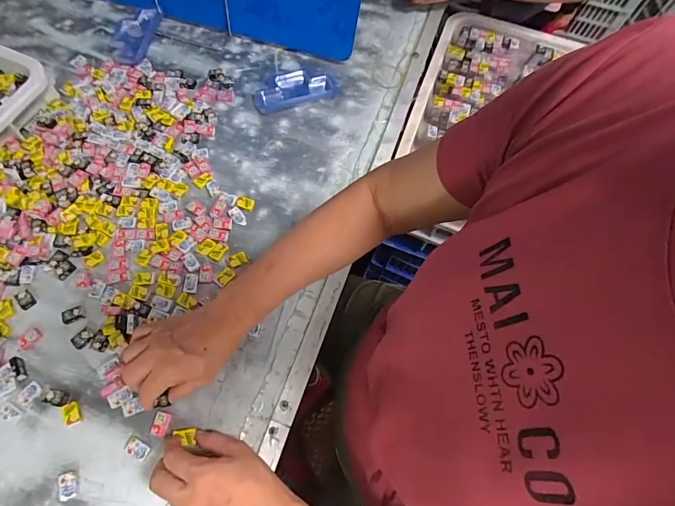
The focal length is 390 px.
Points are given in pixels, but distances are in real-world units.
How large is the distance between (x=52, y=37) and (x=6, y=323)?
543 mm

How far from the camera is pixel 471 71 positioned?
2.591 ft

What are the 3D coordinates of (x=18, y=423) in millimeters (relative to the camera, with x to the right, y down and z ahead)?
(-369, 198, 417)

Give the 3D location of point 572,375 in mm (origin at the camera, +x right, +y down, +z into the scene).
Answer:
(121, 64, 216)

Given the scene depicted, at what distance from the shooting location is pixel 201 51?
2.284 ft

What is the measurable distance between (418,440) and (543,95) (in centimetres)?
25.5

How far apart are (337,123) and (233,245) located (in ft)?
0.92

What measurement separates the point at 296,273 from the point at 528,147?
0.837 ft

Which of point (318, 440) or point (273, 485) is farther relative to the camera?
point (318, 440)

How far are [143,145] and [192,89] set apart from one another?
0.14 m

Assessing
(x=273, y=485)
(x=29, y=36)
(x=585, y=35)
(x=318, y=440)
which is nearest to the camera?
(x=273, y=485)

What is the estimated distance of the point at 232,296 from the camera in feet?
1.40

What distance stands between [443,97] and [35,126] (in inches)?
27.72

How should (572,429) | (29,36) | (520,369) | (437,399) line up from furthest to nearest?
(29,36)
(437,399)
(520,369)
(572,429)

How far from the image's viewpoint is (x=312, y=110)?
26.12 inches

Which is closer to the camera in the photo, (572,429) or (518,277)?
(572,429)

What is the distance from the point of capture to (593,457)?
200 mm

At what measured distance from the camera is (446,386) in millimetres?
282

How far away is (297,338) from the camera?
0.50 meters

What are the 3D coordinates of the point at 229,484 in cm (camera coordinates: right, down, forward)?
(-10.6, 22.5, 36.9)

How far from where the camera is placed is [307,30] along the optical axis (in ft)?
2.29

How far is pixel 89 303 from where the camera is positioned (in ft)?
1.57
